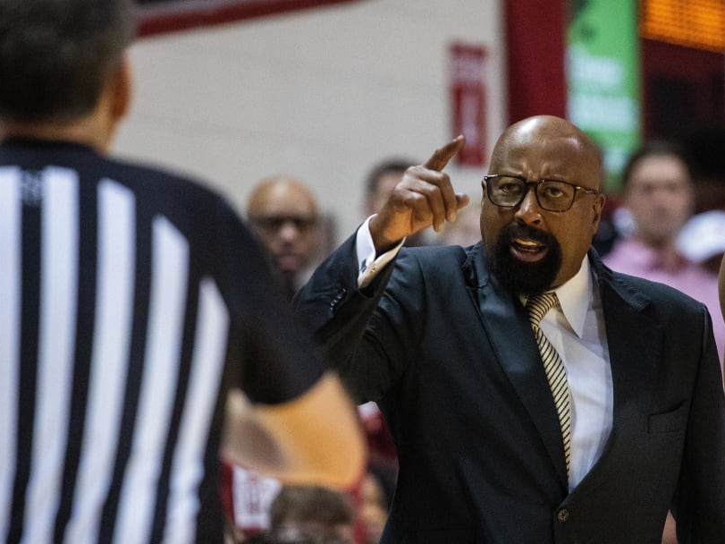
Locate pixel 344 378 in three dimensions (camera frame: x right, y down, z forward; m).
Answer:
(-0.04, 0.22, 6.14)

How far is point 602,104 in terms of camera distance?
68.6 feet

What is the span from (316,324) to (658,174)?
6.24 m

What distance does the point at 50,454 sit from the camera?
12.4ft

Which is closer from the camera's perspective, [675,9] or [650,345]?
[650,345]

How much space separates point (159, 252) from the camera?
12.9ft

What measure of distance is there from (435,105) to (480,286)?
11864mm

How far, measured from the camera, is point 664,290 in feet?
23.0

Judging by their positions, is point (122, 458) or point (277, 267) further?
point (277, 267)

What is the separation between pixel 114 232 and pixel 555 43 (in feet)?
52.9

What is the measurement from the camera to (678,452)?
6603mm

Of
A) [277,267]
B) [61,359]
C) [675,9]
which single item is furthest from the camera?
[675,9]

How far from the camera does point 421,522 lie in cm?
633

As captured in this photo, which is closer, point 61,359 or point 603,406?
point 61,359

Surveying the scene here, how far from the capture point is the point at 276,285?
420cm

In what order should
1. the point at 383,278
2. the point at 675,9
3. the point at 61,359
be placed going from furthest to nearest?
the point at 675,9 > the point at 383,278 > the point at 61,359

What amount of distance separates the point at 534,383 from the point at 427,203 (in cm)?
79

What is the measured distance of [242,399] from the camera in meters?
4.41

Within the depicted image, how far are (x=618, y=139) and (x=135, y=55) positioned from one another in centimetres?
666

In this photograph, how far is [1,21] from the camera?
3.85 meters

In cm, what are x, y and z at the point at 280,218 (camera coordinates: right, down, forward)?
(-33, -21, 1180)

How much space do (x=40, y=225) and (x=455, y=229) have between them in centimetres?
984

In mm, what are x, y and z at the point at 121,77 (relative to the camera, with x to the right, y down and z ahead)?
(-335, -270, 4054)
